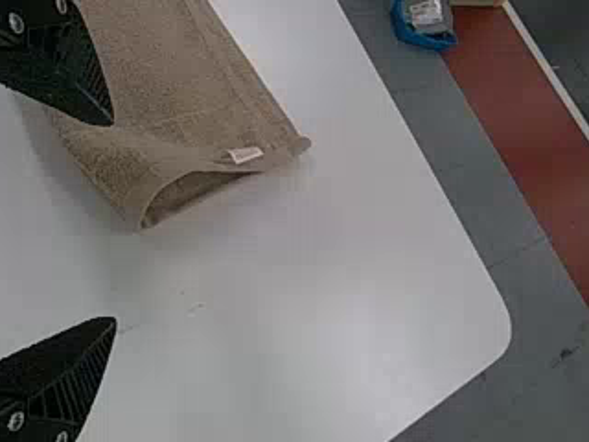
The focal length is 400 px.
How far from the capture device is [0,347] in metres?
0.206

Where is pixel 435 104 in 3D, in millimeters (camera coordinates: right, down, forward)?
(639, -534, 1858)

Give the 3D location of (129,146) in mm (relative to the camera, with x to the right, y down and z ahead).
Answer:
(-110, -50, 259)

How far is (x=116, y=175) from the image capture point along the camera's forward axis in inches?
9.77

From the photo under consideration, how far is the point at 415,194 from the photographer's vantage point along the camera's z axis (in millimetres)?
385

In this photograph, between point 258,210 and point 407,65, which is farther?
point 407,65

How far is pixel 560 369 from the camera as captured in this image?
1.566 meters

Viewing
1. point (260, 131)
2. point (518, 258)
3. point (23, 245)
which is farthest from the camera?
point (518, 258)

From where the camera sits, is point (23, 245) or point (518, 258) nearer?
point (23, 245)

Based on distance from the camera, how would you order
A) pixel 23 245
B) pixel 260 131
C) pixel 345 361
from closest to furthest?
pixel 23 245 < pixel 345 361 < pixel 260 131

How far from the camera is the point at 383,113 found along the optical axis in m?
0.409

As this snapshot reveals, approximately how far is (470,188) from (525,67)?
45.77 inches

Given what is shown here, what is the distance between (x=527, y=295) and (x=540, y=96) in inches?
51.16

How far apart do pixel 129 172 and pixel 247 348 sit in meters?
0.139

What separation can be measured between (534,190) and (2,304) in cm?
216.9

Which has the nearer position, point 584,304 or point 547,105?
point 584,304

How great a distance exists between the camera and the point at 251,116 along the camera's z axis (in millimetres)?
330

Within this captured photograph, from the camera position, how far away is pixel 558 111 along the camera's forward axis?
7.714 feet

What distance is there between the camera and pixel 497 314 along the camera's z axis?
374 millimetres

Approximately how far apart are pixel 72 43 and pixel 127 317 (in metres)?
0.162

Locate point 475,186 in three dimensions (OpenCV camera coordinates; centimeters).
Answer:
(77.3, -14.6, 175.5)

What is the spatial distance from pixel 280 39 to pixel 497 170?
1.758 meters

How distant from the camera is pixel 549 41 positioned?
2.667 metres
